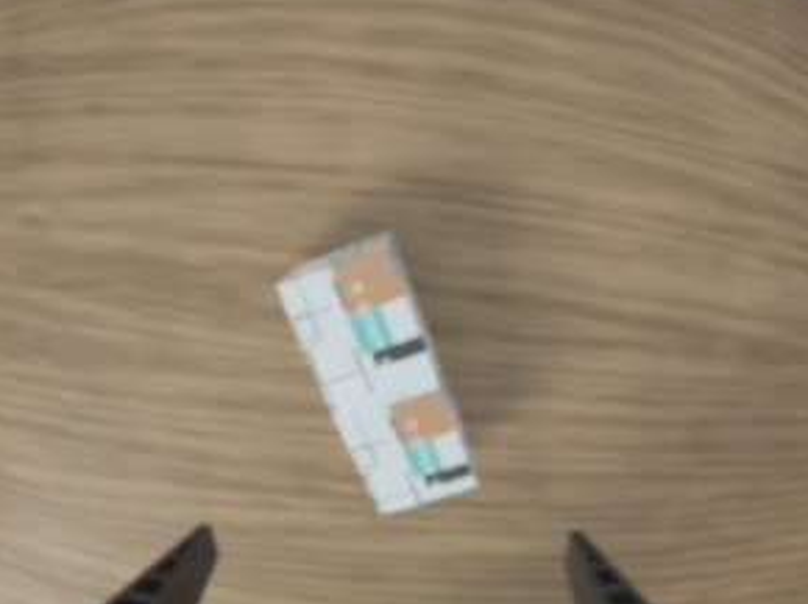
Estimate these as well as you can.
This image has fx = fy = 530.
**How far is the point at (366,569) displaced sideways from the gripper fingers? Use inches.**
Left by 1.0 inches

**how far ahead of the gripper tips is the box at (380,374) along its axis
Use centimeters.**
~9.6 centimeters

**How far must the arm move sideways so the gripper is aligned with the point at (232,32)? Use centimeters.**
Left by 7.5 centimeters

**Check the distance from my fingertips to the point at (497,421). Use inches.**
~5.7 inches

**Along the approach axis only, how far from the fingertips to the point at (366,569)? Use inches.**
~5.1 inches

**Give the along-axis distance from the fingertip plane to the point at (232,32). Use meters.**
~0.129 meters

